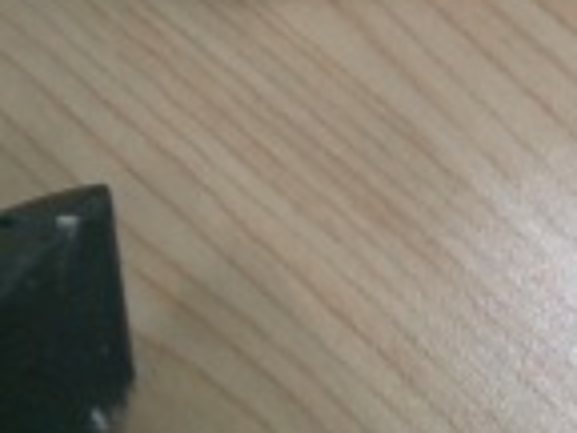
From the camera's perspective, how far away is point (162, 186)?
4.44 inches

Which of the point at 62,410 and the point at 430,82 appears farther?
the point at 430,82

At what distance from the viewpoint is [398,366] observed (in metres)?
0.099

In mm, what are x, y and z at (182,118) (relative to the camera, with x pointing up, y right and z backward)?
(13, -13, -116)

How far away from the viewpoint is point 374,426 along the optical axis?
3.82 inches

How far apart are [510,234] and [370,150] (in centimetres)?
2.1

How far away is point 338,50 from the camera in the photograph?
0.116 m

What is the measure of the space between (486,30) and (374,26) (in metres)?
0.015

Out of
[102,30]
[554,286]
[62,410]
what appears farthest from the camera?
[102,30]

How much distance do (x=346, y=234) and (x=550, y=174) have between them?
0.086 feet

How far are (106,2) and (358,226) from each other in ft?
0.161

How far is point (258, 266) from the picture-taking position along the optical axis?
107 millimetres

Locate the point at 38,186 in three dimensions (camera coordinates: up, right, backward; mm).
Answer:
(4, -30, -116)

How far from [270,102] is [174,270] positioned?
0.025 metres

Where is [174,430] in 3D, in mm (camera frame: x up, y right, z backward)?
(-23, -12, -101)

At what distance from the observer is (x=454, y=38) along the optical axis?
0.114 m

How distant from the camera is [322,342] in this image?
10.2 centimetres

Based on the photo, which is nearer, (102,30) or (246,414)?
(246,414)

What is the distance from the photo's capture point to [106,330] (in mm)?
85

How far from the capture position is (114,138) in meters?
0.117

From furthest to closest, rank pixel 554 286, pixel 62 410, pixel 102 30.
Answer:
pixel 102 30
pixel 554 286
pixel 62 410
